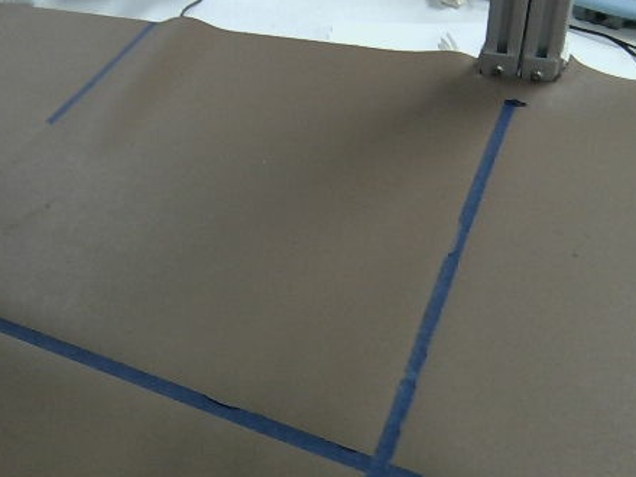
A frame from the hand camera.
Is the spot at pixel (109, 447) at a shallower depth than the spot at pixel (77, 67)? (Y/N)
Answer: Y
Can you tell me which is farther away, the spot at pixel (431, 271) or the spot at pixel (188, 54)?
Answer: spot at pixel (188, 54)
I'd like to know how much farther the spot at pixel (174, 240) is than the spot at pixel (149, 359) from where the camera is. In millimetres, please.
Answer: 72
Could you estimate how far the spot at pixel (629, 168) is from the camera? In millimetres, please.
Answer: 513
Distance of the spot at pixel (149, 359) relative to the spot at pixel (109, 447)? In millimetres, please.
Answer: 62
The spot at pixel (188, 54) is how far from the spot at pixel (174, 240)? In millimetres, please.
Answer: 268
